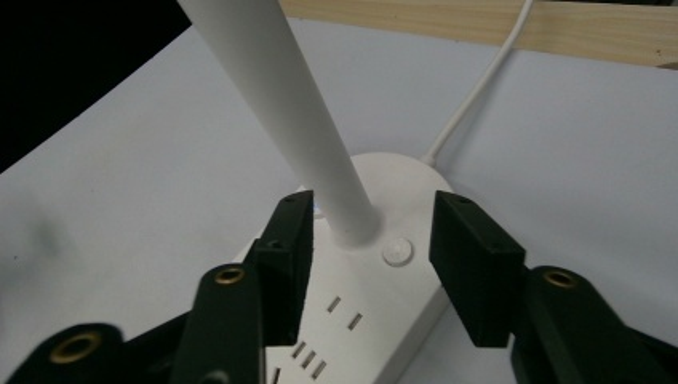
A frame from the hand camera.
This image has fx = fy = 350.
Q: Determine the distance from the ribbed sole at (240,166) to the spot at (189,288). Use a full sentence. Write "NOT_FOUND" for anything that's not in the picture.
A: NOT_FOUND
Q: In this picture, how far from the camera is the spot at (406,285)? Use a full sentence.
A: The camera is separated from the spot at (406,285) by 15.2 cm.
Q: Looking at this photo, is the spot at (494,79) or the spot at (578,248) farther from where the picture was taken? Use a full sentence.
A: Looking at the spot at (494,79) and the spot at (578,248), the one further back is the spot at (494,79).
